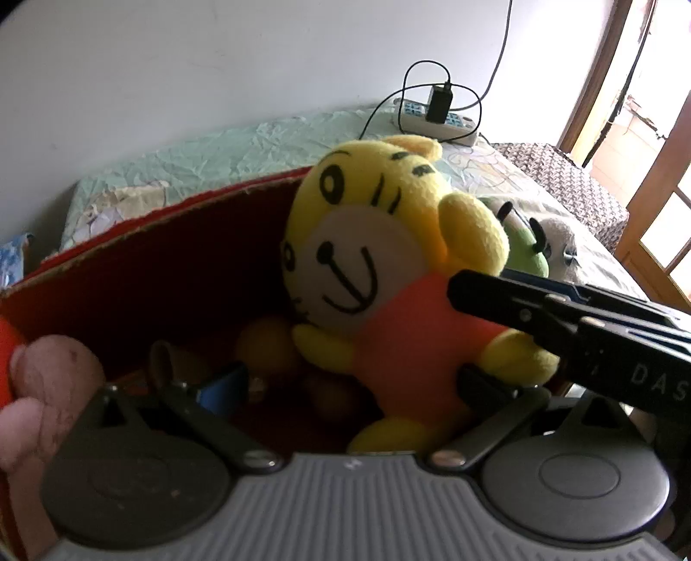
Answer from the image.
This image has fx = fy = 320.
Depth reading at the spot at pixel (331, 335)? 17.0 cm
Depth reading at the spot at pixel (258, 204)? 18.0 cm
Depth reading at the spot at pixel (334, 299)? 15.7 cm
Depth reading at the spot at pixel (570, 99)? 92.4 cm
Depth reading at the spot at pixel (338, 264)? 15.0 cm
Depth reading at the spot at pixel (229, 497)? 4.5 cm
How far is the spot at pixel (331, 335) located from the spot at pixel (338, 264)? 4.2 cm
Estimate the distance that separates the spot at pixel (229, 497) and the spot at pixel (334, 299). 11.7 cm
